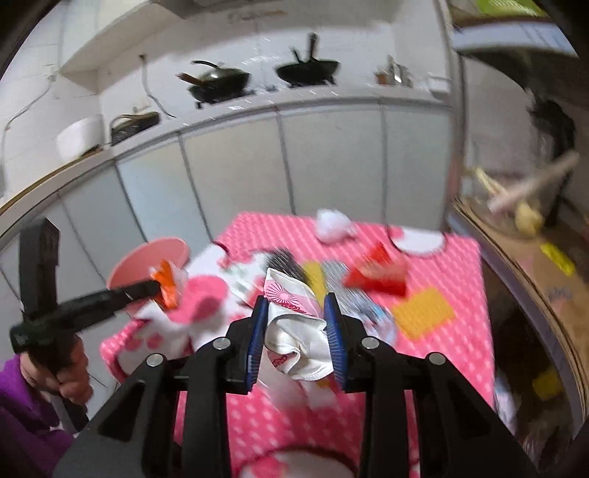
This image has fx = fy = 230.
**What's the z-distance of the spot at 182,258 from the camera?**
Approximately 0.42 meters

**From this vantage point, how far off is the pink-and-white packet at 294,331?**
Approximately 0.11 meters

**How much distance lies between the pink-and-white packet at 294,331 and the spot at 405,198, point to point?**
Approximately 0.97 meters

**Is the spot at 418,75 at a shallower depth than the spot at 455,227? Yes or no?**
No

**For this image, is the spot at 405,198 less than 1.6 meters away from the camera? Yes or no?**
Yes

